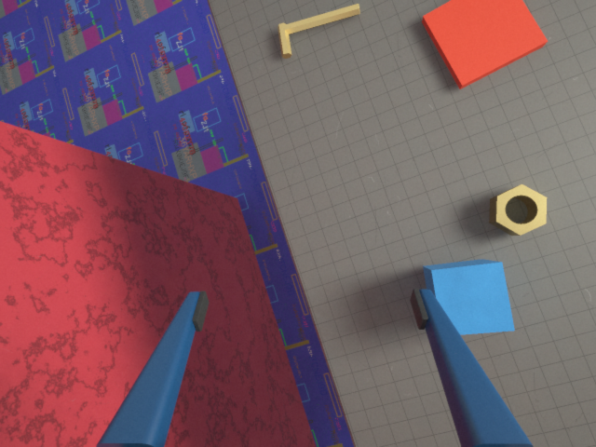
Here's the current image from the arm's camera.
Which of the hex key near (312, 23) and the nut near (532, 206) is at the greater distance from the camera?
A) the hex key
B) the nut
A
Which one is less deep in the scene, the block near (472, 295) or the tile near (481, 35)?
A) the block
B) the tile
A
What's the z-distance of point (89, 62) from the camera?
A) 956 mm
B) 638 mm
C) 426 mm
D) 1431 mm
D
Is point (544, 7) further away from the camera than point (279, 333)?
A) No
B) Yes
A
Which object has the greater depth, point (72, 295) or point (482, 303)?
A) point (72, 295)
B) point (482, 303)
A
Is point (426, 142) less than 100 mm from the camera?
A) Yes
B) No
B
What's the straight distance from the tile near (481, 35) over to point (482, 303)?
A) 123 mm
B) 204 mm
B
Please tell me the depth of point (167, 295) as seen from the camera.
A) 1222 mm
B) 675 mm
B
